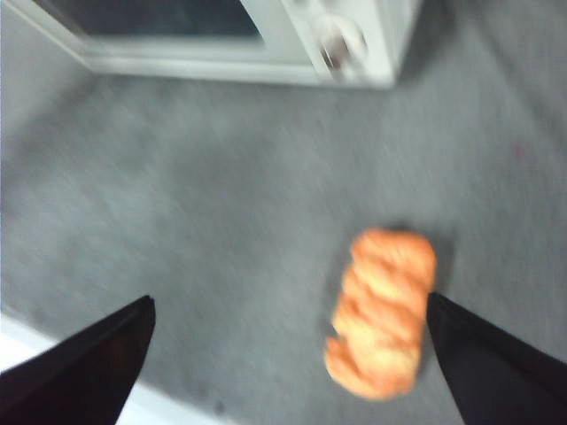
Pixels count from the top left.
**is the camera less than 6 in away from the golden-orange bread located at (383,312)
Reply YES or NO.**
NO

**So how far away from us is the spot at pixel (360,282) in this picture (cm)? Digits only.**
27.2

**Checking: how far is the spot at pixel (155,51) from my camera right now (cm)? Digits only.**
39.0

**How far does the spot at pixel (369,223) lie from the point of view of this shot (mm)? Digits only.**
309

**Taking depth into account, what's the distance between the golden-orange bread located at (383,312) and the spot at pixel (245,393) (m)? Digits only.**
0.127

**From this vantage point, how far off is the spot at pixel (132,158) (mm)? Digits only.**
423

